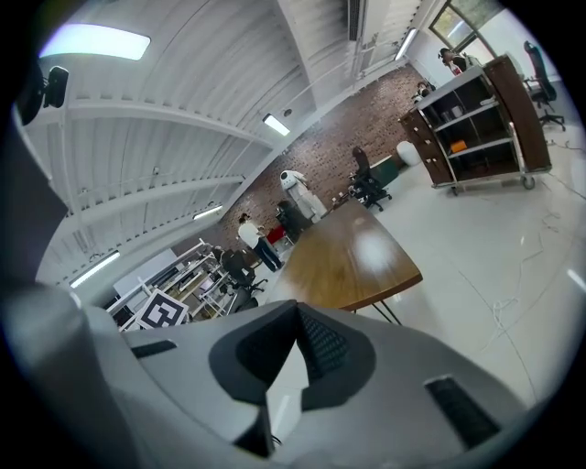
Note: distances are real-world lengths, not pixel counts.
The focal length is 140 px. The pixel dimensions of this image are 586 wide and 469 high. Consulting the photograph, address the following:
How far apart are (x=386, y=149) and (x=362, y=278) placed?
12.466 ft

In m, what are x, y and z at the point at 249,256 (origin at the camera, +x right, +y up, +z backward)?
(-1.686, -0.900, -4.961)

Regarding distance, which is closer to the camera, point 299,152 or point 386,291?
point 386,291

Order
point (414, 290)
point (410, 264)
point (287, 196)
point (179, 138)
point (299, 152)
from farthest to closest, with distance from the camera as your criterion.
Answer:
point (287, 196)
point (299, 152)
point (179, 138)
point (414, 290)
point (410, 264)

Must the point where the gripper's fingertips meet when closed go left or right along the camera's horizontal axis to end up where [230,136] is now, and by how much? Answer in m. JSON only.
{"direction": "left", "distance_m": 1.184}

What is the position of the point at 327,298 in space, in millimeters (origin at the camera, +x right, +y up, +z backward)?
(89, -180, -348)

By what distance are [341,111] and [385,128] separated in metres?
1.166

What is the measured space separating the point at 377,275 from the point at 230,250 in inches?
103.89

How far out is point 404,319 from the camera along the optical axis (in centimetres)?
62.1

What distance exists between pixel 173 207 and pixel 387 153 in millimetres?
5279

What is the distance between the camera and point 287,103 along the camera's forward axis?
7.315 feet

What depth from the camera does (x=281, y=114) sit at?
2458 mm

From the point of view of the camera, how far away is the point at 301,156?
3.347 metres

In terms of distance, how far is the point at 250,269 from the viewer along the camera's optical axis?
2.614m

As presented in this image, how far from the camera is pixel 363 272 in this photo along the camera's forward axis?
0.331 meters

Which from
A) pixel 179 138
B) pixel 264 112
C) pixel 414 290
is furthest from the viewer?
pixel 264 112

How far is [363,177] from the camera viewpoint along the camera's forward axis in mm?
1908

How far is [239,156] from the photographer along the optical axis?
101.30 inches

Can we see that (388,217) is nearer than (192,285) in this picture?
Yes

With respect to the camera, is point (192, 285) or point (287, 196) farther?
point (287, 196)

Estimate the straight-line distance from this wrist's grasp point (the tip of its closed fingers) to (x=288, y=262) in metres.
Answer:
0.717

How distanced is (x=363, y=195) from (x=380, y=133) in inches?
81.50

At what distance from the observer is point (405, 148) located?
2318 millimetres

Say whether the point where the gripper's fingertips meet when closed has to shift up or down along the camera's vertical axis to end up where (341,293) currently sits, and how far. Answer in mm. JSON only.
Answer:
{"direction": "down", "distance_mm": 104}

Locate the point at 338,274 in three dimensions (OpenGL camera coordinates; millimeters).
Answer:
(134, -130, -402)

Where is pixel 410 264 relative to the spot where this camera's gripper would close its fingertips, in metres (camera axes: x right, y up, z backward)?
(0.255, -0.016, -0.133)

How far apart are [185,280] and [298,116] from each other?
4.913 meters
